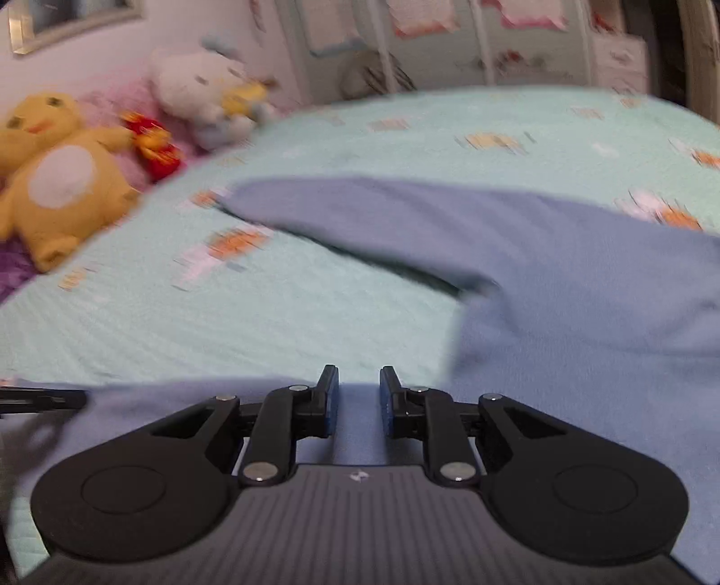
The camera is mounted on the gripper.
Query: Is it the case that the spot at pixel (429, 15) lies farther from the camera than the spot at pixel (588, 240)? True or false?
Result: True
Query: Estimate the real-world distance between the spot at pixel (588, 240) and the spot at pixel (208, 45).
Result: 1734 millimetres
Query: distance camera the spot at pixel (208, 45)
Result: 1140 millimetres
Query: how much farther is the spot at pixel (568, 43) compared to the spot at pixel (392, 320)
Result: 1125 millimetres
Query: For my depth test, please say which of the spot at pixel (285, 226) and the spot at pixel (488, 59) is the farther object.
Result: The spot at pixel (488, 59)
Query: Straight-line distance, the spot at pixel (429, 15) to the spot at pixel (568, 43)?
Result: 918 millimetres
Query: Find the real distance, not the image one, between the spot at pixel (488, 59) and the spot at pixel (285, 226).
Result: 2141 millimetres
